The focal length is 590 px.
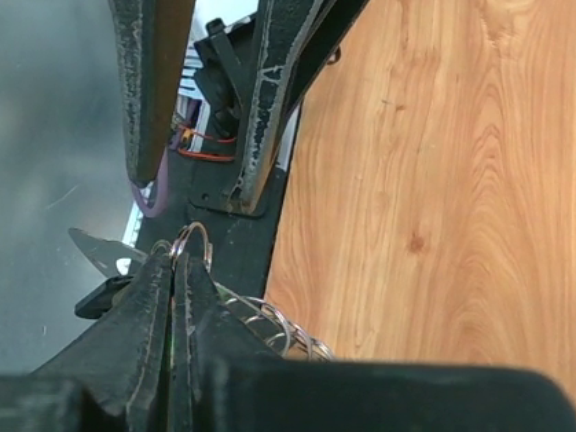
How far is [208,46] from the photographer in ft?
1.38

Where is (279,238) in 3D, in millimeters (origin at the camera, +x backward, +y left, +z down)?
(-524, 9, 19)

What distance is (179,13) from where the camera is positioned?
5.72 inches

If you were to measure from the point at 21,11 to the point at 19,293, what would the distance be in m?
0.32

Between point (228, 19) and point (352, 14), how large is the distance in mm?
291

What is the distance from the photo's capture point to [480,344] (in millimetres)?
502

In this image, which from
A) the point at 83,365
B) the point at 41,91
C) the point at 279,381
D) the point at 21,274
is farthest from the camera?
the point at 41,91

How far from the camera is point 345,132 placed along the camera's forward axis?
0.56 meters

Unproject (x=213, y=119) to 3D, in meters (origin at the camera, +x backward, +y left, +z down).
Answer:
(-0.544, 0.069, -0.090)

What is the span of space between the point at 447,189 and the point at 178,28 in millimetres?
433

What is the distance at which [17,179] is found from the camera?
531 millimetres

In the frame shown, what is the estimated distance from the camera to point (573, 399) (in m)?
0.49

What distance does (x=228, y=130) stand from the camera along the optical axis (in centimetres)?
53.0

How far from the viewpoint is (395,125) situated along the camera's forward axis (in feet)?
1.86

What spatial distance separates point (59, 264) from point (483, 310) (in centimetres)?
35.7

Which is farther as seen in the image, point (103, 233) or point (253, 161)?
point (103, 233)

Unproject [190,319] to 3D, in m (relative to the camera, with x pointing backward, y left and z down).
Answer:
(-0.099, 0.017, 0.017)

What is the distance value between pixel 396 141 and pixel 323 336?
7.48 inches

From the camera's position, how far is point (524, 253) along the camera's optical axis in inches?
20.81

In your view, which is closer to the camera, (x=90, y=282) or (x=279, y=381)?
(x=279, y=381)

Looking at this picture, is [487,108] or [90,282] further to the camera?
[487,108]

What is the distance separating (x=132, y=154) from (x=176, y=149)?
409 mm

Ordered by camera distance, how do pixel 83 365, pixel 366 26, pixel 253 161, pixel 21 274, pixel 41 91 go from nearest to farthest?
pixel 83 365, pixel 253 161, pixel 21 274, pixel 41 91, pixel 366 26
